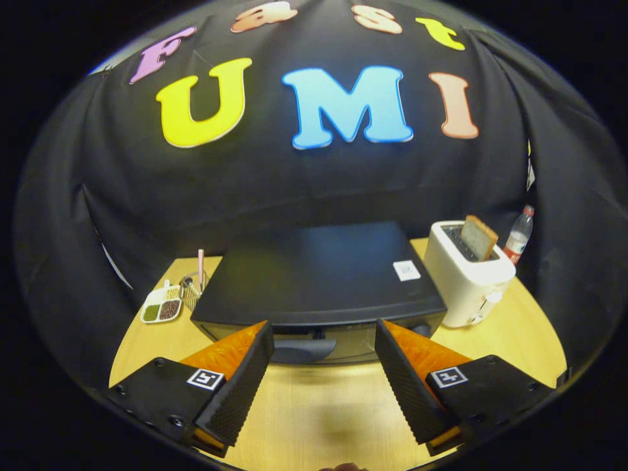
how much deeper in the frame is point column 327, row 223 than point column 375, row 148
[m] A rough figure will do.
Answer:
0.13
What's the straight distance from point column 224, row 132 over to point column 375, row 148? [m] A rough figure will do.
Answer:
0.47
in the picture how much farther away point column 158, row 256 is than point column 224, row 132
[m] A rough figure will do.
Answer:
0.16
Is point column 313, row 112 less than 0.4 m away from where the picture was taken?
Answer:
no
